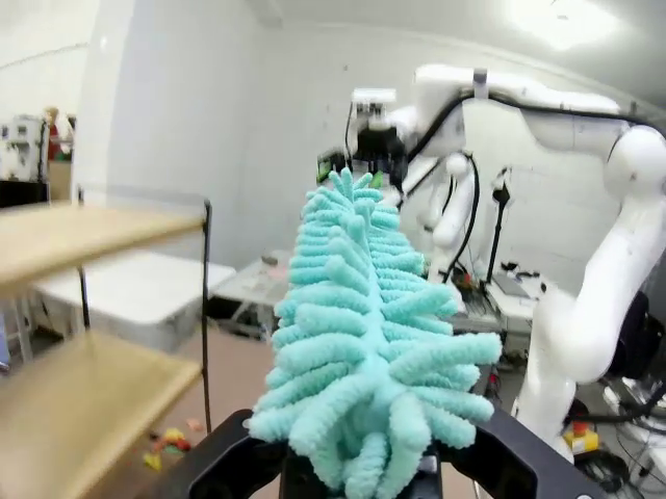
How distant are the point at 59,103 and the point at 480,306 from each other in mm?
4540

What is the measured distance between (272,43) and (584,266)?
12.164 feet

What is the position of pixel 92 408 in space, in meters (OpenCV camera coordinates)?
(-0.247, 0.156, 0.308)

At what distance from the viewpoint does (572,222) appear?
311.6 centimetres

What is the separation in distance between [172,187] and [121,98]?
29.84 inches

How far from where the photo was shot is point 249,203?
342.7 cm

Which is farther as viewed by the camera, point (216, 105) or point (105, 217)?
point (216, 105)

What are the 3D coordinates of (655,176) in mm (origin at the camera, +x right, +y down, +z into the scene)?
(510, -126, 430)

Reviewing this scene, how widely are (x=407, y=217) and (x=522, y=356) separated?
62.33 inches

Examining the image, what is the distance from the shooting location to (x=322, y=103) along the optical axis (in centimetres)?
317.6

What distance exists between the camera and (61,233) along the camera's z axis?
245mm

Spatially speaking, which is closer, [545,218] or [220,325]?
[220,325]

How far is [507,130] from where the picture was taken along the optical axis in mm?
3020

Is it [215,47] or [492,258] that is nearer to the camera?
[492,258]

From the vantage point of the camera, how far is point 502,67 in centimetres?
294.2

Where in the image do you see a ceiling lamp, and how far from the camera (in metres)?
(563, 18), 2.253 metres

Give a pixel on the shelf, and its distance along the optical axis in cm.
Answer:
[94,390], 33.6 cm

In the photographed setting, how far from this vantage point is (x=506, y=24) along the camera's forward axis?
257.0 centimetres

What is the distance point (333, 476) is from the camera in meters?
0.079
